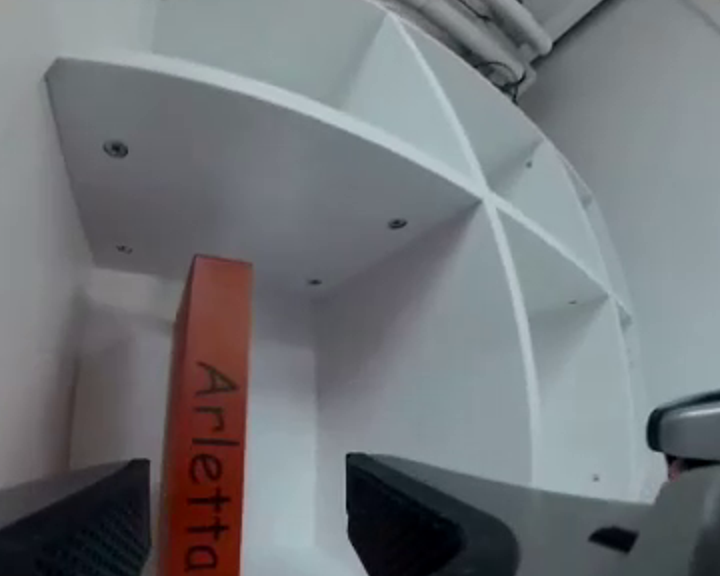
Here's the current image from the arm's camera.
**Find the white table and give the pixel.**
I can't tell, because I don't see any white table.

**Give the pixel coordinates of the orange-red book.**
<209, 469>

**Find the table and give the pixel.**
I can't see the table here.

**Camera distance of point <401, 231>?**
0.244 meters

